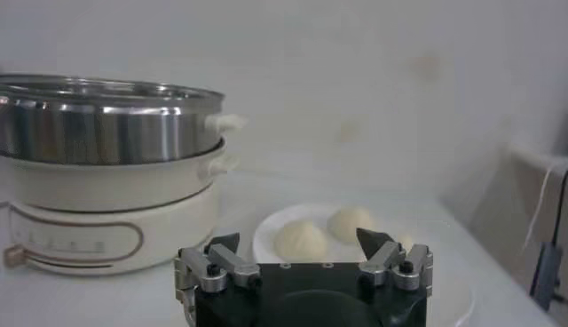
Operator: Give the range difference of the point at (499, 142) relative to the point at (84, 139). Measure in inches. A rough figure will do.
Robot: Depth-wise, the point at (499, 142) exceeds the point at (84, 139) by 15in.
